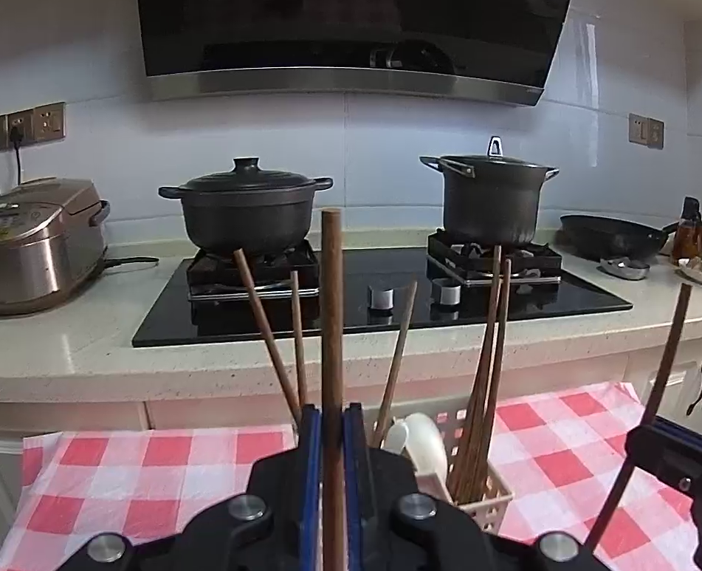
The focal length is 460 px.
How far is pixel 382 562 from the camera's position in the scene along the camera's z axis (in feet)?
0.212

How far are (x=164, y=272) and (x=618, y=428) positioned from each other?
858 millimetres

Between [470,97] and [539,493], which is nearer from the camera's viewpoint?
[539,493]

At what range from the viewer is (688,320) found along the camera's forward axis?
0.645 meters

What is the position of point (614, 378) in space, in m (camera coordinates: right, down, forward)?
(0.436, 0.147, 0.651)

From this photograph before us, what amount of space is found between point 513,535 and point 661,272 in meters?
0.886

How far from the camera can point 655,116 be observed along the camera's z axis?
1177mm

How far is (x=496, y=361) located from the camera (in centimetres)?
33.4

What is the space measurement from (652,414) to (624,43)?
1437 millimetres

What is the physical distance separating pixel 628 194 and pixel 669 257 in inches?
9.85

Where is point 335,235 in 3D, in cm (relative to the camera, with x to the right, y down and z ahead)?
(-0.4, -1.4, 12.6)

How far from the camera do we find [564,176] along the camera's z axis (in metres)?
1.181

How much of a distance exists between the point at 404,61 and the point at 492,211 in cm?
39.3

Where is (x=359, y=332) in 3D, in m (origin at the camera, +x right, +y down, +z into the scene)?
(0.012, 0.062, 0.600)

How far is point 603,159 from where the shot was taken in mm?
1189

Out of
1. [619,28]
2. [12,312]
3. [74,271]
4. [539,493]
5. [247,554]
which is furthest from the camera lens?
[619,28]

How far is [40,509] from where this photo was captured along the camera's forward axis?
1.190 ft

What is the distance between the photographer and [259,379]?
512 millimetres

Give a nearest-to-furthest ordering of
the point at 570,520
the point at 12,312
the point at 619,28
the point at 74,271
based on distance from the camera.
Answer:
the point at 570,520 → the point at 12,312 → the point at 74,271 → the point at 619,28

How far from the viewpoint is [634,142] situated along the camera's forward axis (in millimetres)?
1192

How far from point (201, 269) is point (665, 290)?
905 millimetres

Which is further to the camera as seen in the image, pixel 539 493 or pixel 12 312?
pixel 12 312

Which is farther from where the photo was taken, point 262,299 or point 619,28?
point 619,28
